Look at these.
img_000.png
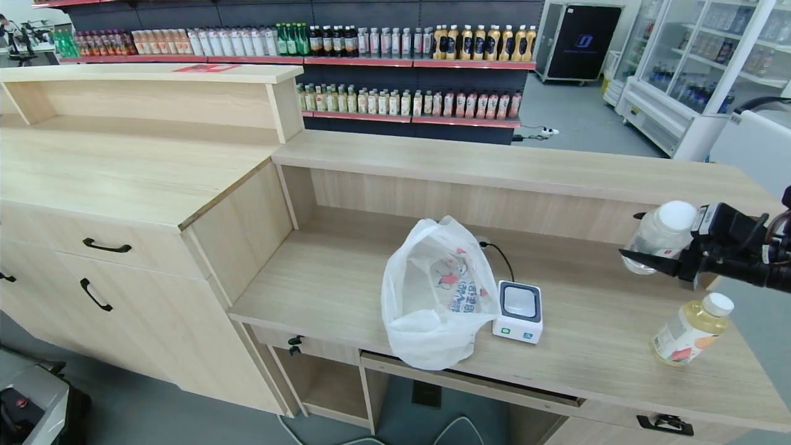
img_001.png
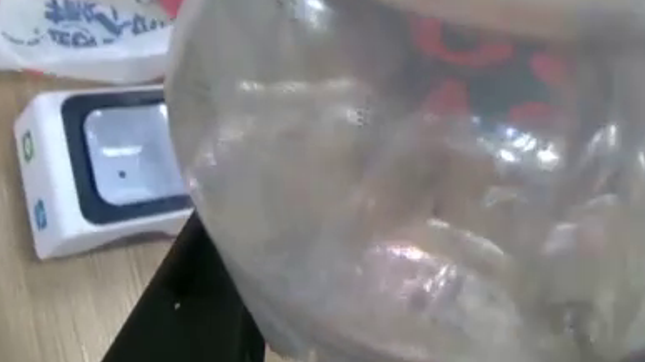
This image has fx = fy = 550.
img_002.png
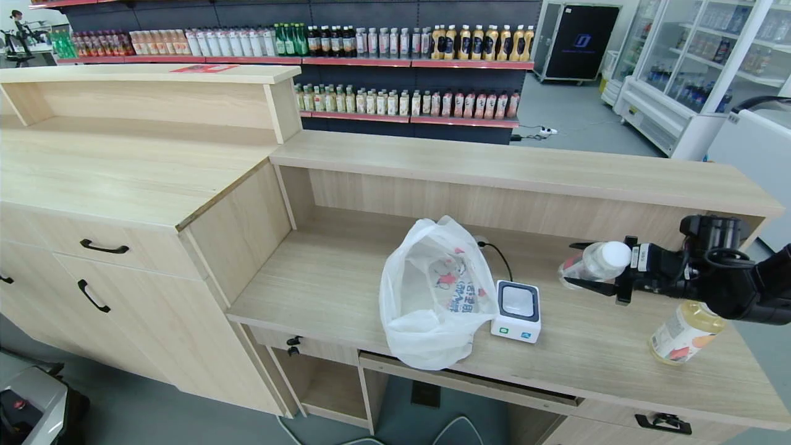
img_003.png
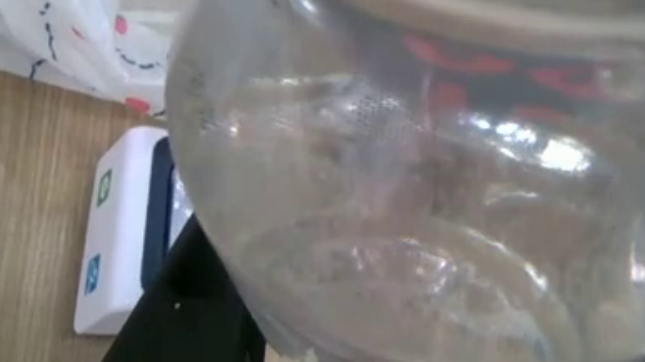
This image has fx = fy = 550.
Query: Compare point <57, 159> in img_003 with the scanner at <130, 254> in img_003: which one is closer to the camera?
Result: the scanner at <130, 254> in img_003
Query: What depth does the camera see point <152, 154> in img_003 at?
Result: 11.1 inches
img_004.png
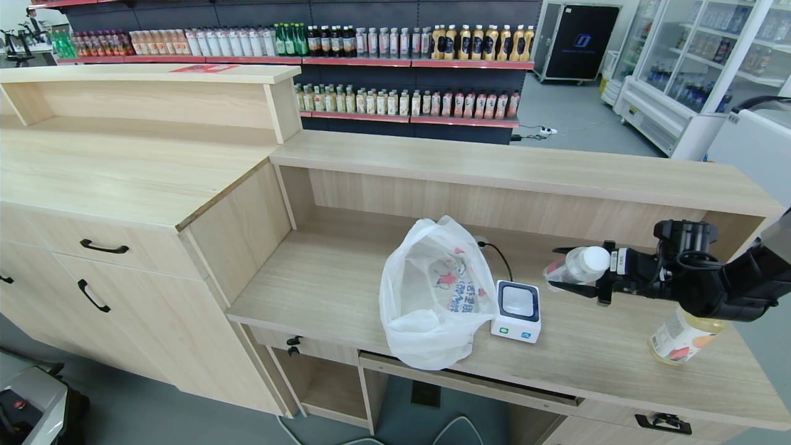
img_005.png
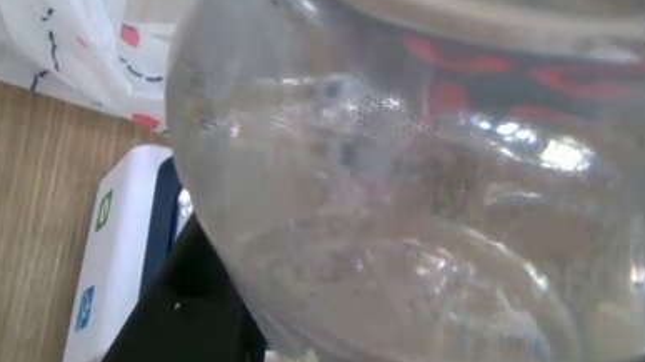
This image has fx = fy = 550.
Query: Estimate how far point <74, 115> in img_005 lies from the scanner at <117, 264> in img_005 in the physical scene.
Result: 4.4 inches
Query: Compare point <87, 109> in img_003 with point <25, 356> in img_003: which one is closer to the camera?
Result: point <25, 356> in img_003
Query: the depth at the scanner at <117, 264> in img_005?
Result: 9.3 inches
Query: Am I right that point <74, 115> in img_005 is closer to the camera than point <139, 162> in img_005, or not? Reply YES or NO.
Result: NO
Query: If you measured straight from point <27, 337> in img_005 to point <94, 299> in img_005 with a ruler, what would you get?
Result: 1.4 inches
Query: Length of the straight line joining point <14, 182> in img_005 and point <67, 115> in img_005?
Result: 1.9 inches
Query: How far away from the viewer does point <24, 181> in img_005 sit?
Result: 11.0 inches
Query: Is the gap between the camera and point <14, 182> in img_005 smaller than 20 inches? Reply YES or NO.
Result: YES
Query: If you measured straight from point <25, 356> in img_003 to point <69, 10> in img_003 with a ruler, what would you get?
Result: 6.2 inches
